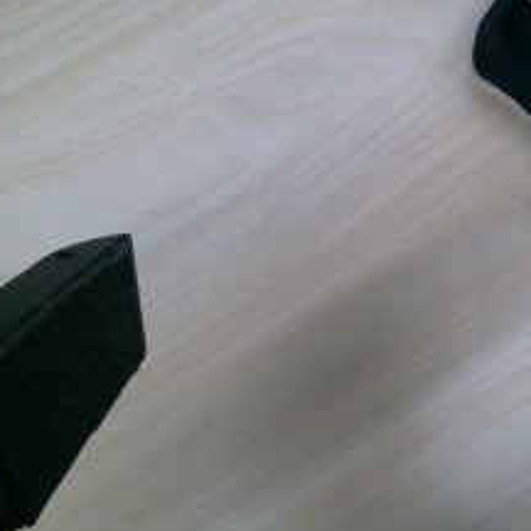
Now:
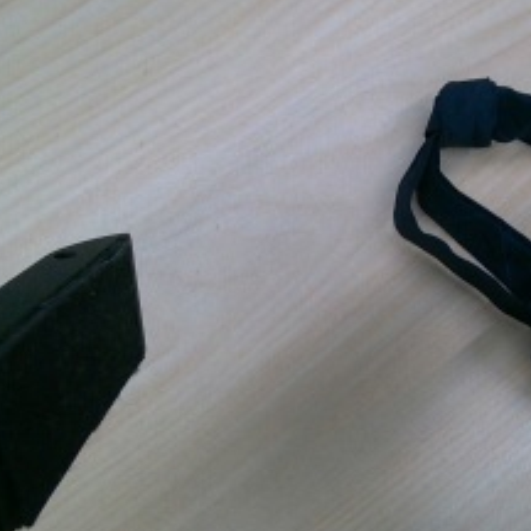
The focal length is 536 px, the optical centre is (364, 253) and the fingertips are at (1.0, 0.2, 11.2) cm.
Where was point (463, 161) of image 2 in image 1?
out of view
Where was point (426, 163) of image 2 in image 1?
out of view
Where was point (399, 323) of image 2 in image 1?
[473, 163]
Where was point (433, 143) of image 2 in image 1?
out of view
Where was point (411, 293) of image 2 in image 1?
[486, 136]
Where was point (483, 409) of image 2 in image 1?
out of view
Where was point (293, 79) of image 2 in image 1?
out of view
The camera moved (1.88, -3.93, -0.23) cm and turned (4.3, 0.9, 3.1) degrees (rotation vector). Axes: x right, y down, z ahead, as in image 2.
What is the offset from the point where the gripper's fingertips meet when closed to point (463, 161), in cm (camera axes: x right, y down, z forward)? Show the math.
Match in image 1: out of view, so can't triangulate
Estimated depth ≈ 18.4 cm
Right of the camera = (x - centre x) × depth / focal length = (463 - 364) × 18.4 / 536 = 3.4 cm
Down from the camera = (y - centre y) × depth / focal length = (161 - 253) × 18.4 / 536 = -3.2 cm
Offset = (right, down, depth) - fingertips = (3.4, -3.2, 18.4) - (1.0, 0.2, 11.2) = (2.4, -3.4, 7.2) cm
Between the fingers? no
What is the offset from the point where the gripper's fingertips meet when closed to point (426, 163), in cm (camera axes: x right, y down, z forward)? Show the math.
Match in image 1: out of view, so can't triangulate
Estimated depth ≈ 17.3 cm
Right of the camera = (x - centre x) × depth / focal length = (426 - 364) × 17.3 / 536 = 2.0 cm
Down from the camera = (y - centre y) × depth / focal length = (163 - 253) × 17.3 / 536 = -2.9 cm
Offset = (right, down, depth) - fingertips = (2.0, -2.9, 17.3) - (1.0, 0.2, 11.2) = (1.0, -3.1, 6.1) cm
Between the fingers? no
